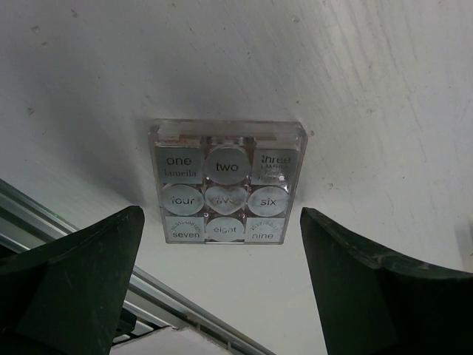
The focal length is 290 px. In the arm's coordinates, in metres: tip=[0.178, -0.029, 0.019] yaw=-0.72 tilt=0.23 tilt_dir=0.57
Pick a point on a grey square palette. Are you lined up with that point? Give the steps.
Grey square palette: pixel (225, 181)
Where the gripper would land: (220, 212)
Offset right in the image ≈ 0.003 m
Offset up in the image ≈ 0.024 m
Image right, in the arm's axes = (cos(yaw), sin(yaw)) = (cos(-0.72), sin(-0.72)) = (0.752, -0.659)
Image up, in the arm's axes = (-sin(yaw), cos(yaw)) = (0.659, 0.752)
Move = offset right * image right + offset up * image up = 0.003 * (0.752, -0.659) + 0.024 * (0.659, 0.752) = (0.018, 0.016) m
New position = tip + move = (0.178, -0.029) + (0.018, 0.016) = (0.196, -0.013) m
Length of the move = sqrt(0.018^2 + 0.016^2) = 0.024 m
Lined up (within 0.02 m)? 0.024 >= 0.02, so no
